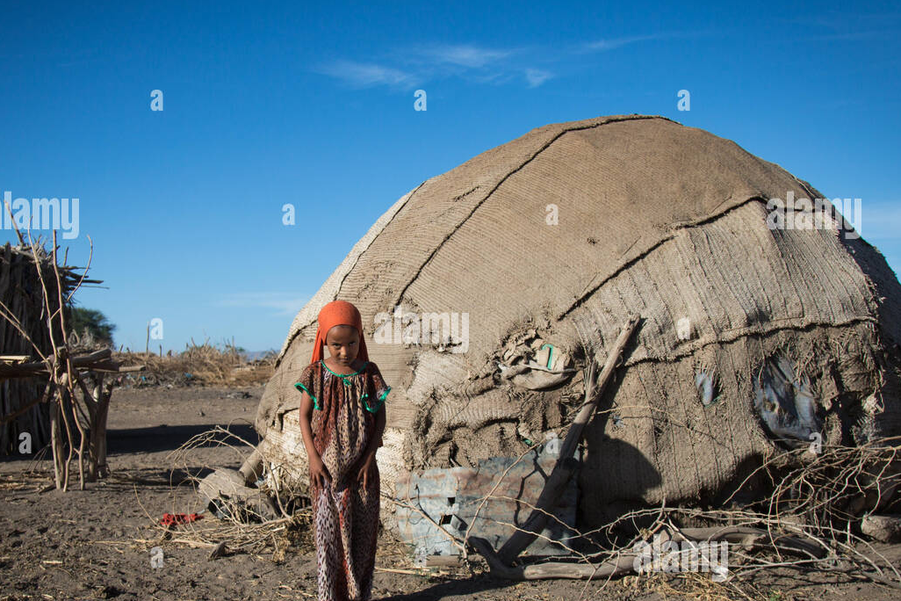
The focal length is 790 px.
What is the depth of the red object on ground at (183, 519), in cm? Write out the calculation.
Edge pixels: (160, 519), (201, 519)
True size ≈ 34.2 cm
Size in the image = 201 - 160 = 41 px
Depth = focal length × true size / size in the image = 790 × 34.2 / 41 = 659.0 cm
